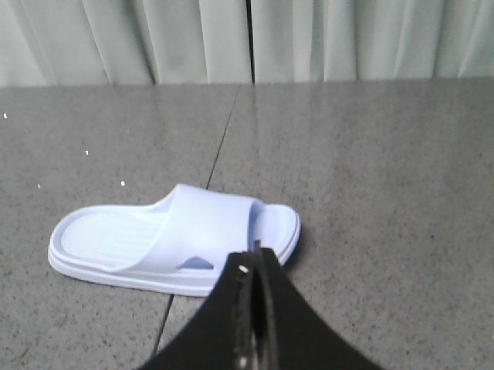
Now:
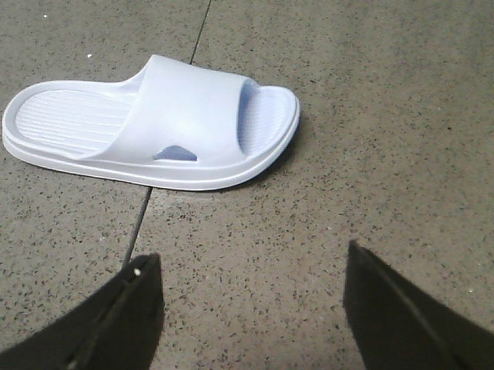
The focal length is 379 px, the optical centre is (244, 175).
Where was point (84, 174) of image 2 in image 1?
[115, 285]
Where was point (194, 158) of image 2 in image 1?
[212, 267]
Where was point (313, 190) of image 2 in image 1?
[317, 294]
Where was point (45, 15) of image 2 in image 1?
[86, 152]
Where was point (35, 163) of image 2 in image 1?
[74, 275]
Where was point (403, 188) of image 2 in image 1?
[396, 290]
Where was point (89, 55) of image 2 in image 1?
[122, 183]
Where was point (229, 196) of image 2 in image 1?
hidden
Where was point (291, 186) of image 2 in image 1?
hidden
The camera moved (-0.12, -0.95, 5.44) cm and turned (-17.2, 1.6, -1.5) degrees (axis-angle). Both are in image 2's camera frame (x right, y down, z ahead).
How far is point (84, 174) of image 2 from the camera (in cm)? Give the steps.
Same point in image 1: (115, 285)
Lens distortion: small
With the camera's turn undone = (115, 285) rotated by (17.2, -1.6, 1.5) degrees = (107, 165)
Parallax in x = 107 − 84 = 23 px
Pixels from centre = 107 − 244 = -137 px
Depth = (focal length × move right − pixels from centre × move ahead) ÷ parallax = (379 × (-0.12) − (-137) × 5.44) ÷ 23 = (-45.48 − (-745.28)) ÷ 23 = 699.8 ÷ 23 = 30.4 cm
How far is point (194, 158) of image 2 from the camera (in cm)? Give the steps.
Same point in image 1: (212, 267)
Lens distortion: small
With the camera's turn undone = (212, 267) rotated by (17.2, -1.6, 1.5) degrees = (201, 151)
Parallax in x = 201 − 194 = 7 px, too small to triangulate
Depth ≈ 28.2 cm
